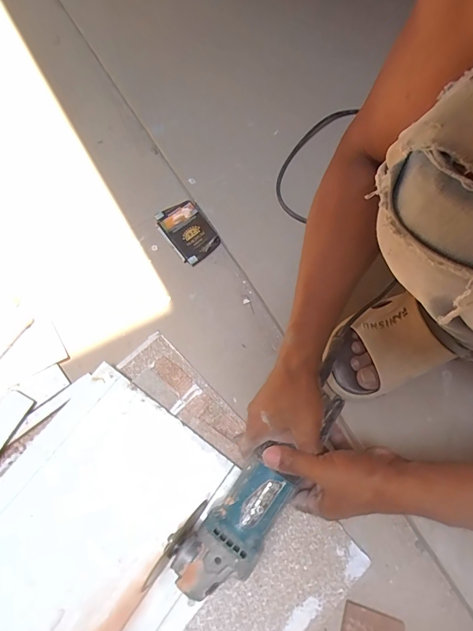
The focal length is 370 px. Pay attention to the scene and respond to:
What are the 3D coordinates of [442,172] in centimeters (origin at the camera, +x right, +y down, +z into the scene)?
(9.1, -6.3, 16.5)

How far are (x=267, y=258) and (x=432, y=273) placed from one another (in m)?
0.44

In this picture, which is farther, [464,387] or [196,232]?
[196,232]

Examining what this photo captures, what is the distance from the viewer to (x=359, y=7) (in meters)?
1.38

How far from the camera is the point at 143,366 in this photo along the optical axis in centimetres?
51.8

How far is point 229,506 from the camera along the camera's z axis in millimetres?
375

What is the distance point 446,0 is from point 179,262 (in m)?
0.44

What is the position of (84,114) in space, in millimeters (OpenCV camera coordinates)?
(-266, -351, 651)

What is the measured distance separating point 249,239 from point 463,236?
463mm

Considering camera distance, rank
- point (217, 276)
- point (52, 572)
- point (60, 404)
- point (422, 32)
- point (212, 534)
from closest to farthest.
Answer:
point (422, 32) → point (212, 534) → point (52, 572) → point (60, 404) → point (217, 276)

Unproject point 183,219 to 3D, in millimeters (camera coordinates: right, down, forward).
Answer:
(-86, -156, 608)

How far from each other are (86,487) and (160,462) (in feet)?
0.30

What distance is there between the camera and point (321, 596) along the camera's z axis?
42.6cm

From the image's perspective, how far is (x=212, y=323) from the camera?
55.7 cm

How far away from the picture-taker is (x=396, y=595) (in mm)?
435

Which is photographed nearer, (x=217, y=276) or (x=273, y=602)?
(x=273, y=602)

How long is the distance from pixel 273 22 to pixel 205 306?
1081mm

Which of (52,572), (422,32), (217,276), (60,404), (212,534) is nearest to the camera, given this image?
(422,32)

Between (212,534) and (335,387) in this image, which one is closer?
(212,534)

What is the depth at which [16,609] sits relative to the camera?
1.319 ft

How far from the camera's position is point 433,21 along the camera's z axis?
224mm

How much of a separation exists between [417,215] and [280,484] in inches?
11.58

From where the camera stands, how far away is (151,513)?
1.429ft
